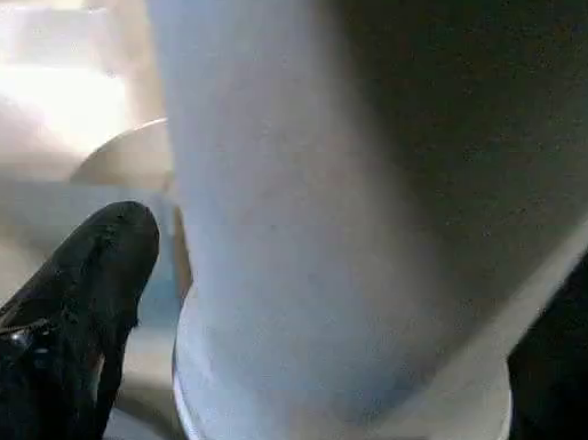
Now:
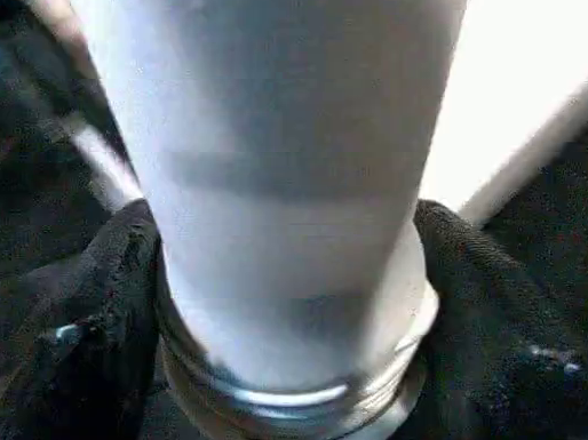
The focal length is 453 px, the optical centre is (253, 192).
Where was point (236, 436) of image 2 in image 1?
out of view
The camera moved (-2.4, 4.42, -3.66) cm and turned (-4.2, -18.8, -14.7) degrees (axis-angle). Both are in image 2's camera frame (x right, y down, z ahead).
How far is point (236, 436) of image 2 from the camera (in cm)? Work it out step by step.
Same point in image 1: out of view, so can't triangulate
Depth by eye ≈ 8.2 cm
